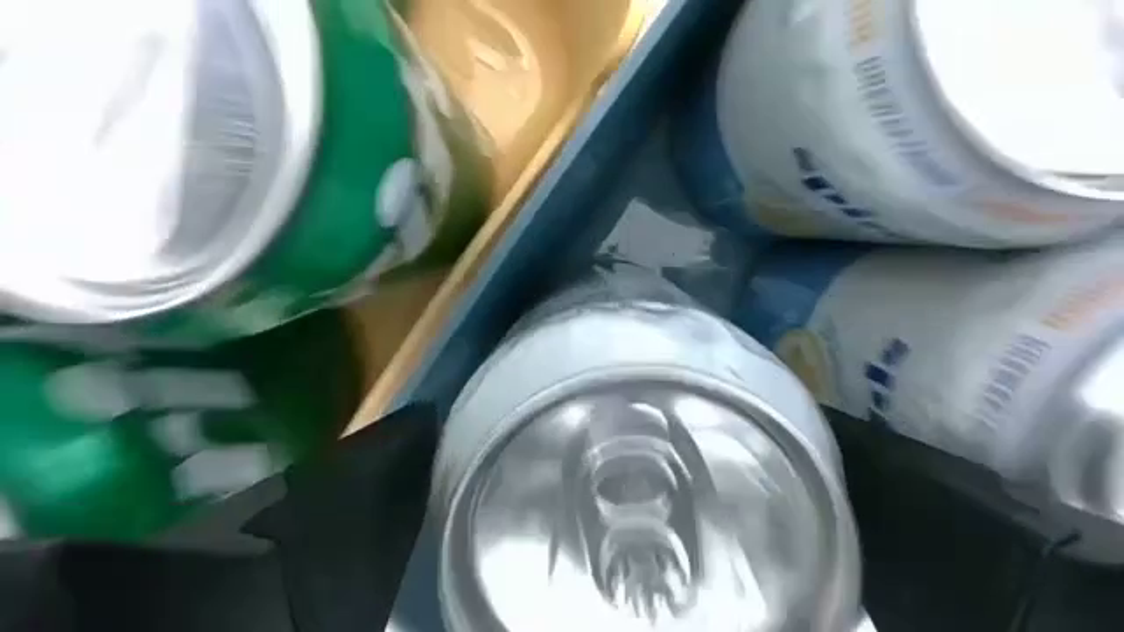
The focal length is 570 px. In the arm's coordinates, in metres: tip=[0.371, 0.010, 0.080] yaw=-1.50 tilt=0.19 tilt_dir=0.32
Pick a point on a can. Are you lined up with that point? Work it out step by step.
Can: at (638, 471)
Going straight down, the gripper lands at: (616, 417)
Error right in the image ≈ 0.001 m
Error up in the image ≈ 0.005 m (measured in the arm's xy plane; from this camera angle, the point appears below the landing spot)
Image right, in the arm's axes = (cos(yaw), sin(yaw)) = (cos(-1.50), sin(-1.50)) = (0.071, -0.997)
Image up, in the arm's axes = (-sin(yaw), cos(yaw)) = (0.997, 0.071)
Move = error right × image right + error up × image up = 0.001 × (0.071, -0.997) + 0.005 × (0.997, 0.071) = (0.005, -0.001) m
Target = tip + move = (0.371, 0.010) + (0.005, -0.001) = (0.376, 0.009) m
Distance to move = √(0.005² + (-0.001)²) = 0.005 m
Lined up (within 0.02 m)? 0.005 < 0.02, so yes
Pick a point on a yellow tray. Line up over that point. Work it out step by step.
Yellow tray: at (529, 53)
Going straight down, the gripper lands at: (616, 417)
Error right in the image ≈ -0.024 m
Error up in the image ≈ 0.086 m
Image right, in the arm's axes = (cos(yaw), sin(yaw)) = (cos(-1.50), sin(-1.50)) = (0.071, -0.997)
Image up, in the arm's axes = (-sin(yaw), cos(yaw)) = (0.997, 0.071)
Move = error right × image right + error up × image up = -0.024 × (0.071, -0.997) + 0.086 × (0.997, 0.071) = (0.084, 0.030) m
Target = tip + move = (0.371, 0.010) + (0.084, 0.030) = (0.455, 0.040) m
Distance to move = √(0.084² + 0.030²) = 0.089 m
Lined up already (within 0.02 m)? 0.089 ≥ 0.02, so no
